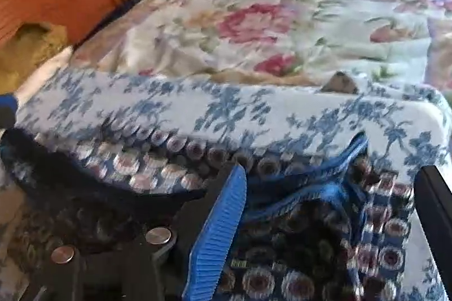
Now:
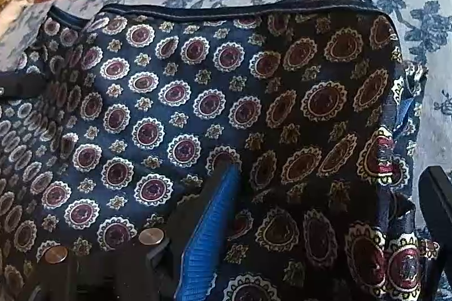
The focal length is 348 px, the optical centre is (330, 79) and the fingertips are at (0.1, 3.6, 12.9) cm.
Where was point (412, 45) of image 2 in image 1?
[408, 168]
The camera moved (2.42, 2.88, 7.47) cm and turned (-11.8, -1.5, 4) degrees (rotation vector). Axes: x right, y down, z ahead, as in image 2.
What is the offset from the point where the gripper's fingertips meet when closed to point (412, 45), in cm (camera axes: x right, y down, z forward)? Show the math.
Match in image 1: (408, 168)
Lens distortion: too large to triangulate
Estimated depth ≈ 18.5 cm
Right of the camera = (x - centre x) · depth / focal length = (412 - 330) · 18.5 / 348 = 4.4 cm
Down from the camera = (y - centre y) · depth / focal length = (45 - 79) · 18.5 / 348 = -1.8 cm
Offset = (right, down, depth) - fingertips = (4.4, -1.8, 18.5) - (0.1, 3.6, 12.9) = (4.3, -5.4, 5.6) cm
Between the fingers? no
